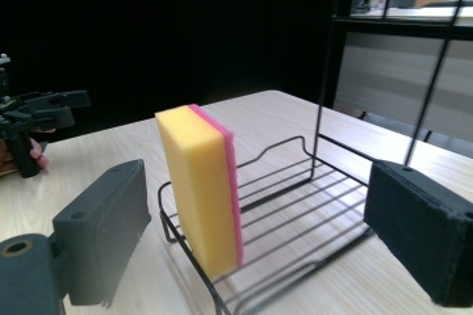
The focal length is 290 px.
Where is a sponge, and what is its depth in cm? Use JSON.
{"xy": [197, 141], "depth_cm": 15.8}
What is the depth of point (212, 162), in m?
0.16
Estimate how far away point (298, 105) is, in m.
0.60
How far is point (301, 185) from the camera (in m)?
0.35
